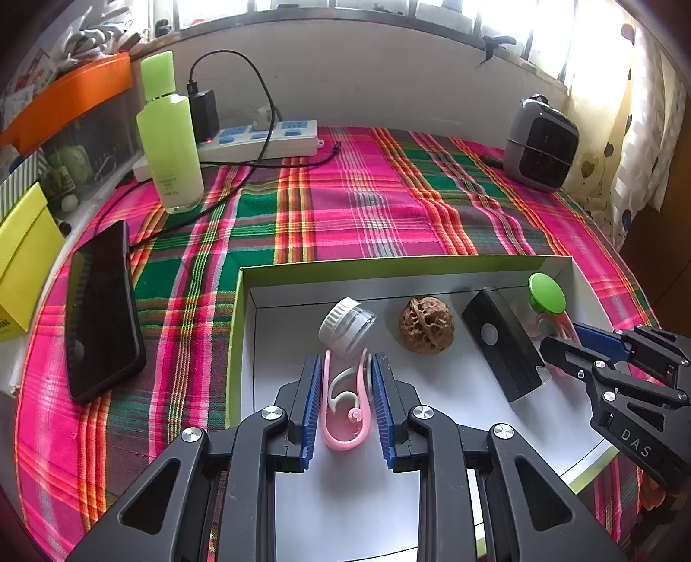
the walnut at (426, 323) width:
0.029 metres
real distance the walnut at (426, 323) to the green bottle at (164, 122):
0.241 metres
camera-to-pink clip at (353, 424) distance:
0.102 metres
